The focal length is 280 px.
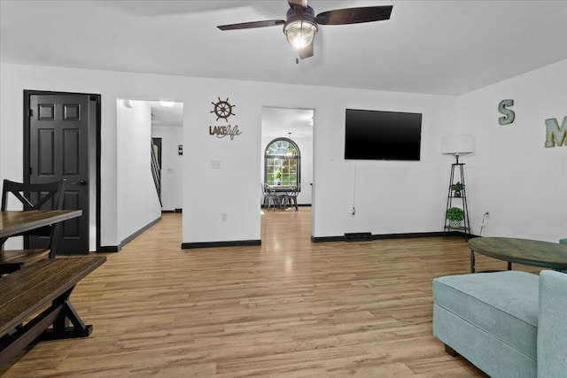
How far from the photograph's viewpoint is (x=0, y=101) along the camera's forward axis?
3719 mm

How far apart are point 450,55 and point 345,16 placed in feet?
7.06

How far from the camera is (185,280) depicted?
116 inches

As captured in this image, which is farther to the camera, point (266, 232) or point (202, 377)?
point (266, 232)

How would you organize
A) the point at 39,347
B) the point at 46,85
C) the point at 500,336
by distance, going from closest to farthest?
the point at 500,336
the point at 39,347
the point at 46,85

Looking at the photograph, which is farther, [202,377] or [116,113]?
[116,113]

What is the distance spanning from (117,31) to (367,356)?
12.0 ft

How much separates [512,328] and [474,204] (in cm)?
429

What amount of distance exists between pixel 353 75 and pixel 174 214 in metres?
6.21

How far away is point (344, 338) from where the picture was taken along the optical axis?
188cm

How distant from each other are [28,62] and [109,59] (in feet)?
3.67

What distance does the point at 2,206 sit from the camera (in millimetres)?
2338

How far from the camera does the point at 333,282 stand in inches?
113

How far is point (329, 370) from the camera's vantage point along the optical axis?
5.15ft

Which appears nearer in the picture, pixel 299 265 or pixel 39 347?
pixel 39 347

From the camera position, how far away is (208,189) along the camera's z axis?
4.34 meters

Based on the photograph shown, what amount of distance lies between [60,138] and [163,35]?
2193 mm

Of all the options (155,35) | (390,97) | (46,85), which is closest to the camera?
(155,35)

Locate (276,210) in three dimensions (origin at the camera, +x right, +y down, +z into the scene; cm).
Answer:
(-22, 69, 916)

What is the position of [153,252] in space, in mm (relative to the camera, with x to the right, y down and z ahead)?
(-1843, 906, 4020)

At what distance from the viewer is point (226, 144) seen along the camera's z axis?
4383 mm

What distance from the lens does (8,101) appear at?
3.74m

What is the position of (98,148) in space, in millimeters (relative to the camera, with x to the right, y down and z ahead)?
(-2600, -574, 3984)
